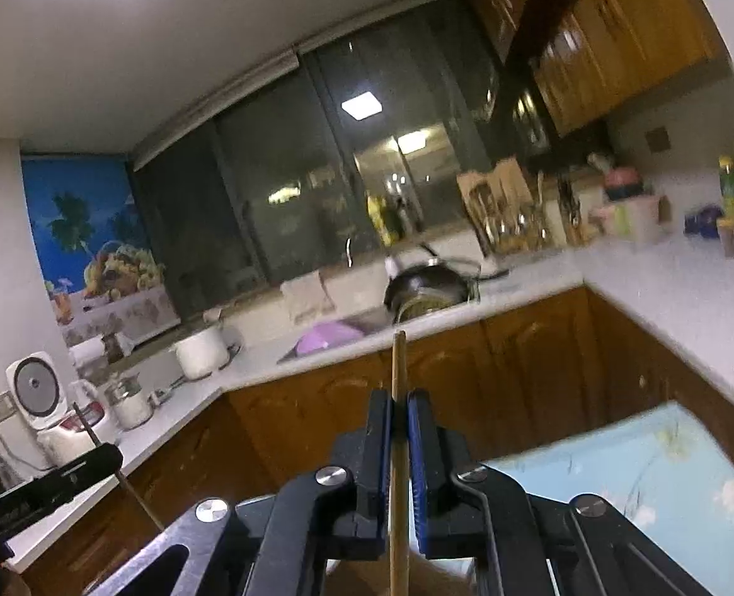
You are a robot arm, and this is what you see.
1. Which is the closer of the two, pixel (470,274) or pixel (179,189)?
Pixel (470,274)
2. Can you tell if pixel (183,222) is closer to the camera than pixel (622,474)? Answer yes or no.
No
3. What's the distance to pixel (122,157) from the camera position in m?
2.1 m
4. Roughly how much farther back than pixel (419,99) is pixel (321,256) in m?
0.3 m
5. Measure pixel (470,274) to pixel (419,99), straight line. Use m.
1.0 m
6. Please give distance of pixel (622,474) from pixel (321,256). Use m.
1.8 m
